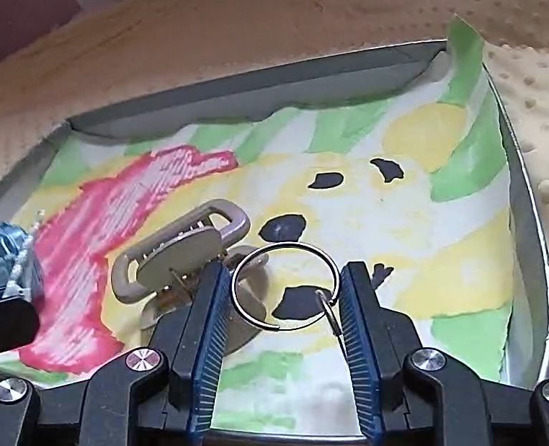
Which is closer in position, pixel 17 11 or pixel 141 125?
pixel 141 125

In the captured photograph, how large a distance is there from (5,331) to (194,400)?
0.099 metres

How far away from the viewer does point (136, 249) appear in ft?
0.606

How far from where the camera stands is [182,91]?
1.092 feet

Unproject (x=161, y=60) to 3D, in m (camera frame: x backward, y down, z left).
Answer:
(-0.655, -0.255, 0.182)

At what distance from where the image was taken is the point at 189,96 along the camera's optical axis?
0.334 m

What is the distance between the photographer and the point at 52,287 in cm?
23.4

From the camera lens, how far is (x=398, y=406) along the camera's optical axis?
7.5 cm

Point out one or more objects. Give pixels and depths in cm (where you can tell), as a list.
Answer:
- tray (528, 225): 12.7 cm
- ring (284, 279)

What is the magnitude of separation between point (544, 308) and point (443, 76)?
190mm

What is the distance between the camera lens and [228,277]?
12.1 centimetres

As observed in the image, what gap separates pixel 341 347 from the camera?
146mm

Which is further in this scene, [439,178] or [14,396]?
[439,178]

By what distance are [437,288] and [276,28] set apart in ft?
1.845

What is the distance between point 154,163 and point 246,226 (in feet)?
0.517

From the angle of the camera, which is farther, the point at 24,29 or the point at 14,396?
the point at 24,29

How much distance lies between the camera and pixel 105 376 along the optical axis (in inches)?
2.99

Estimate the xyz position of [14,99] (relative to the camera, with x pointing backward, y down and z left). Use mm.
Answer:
(-811, -248, 563)
